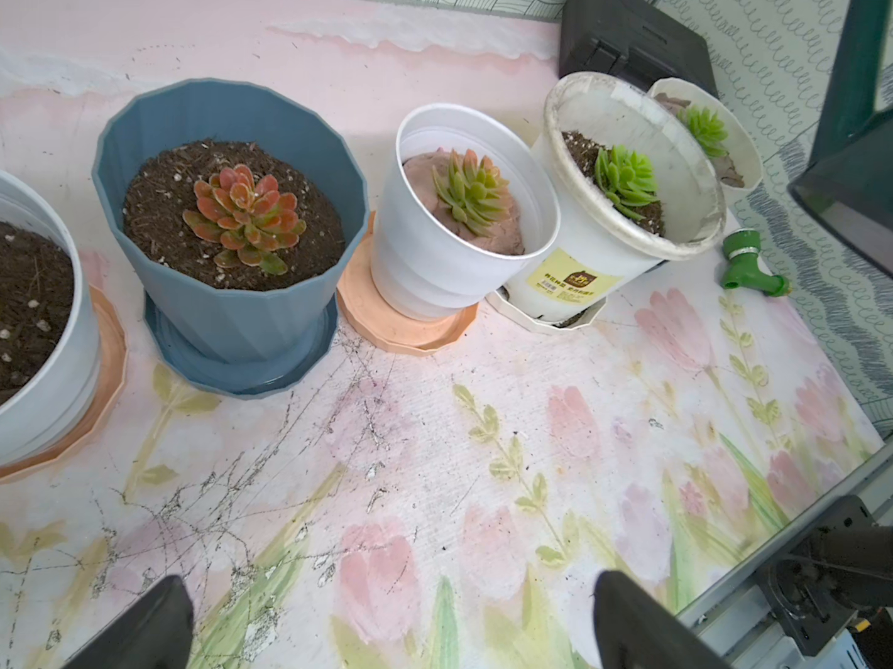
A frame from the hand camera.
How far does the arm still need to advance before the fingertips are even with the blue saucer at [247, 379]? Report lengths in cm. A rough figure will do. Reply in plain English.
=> In the gripper's forward direction, the gap from the tips to the blue saucer at [247, 379] measures 20 cm.
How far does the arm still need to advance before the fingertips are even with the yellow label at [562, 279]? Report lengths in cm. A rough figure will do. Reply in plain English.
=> In the gripper's forward direction, the gap from the tips to the yellow label at [562, 279] measures 29 cm.
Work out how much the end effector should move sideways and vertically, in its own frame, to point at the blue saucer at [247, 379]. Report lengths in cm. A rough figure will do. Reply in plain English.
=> The sideways and vertical offset from the gripper's axis to the blue saucer at [247, 379] is 10 cm to the left and 6 cm down.
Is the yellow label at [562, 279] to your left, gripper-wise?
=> no
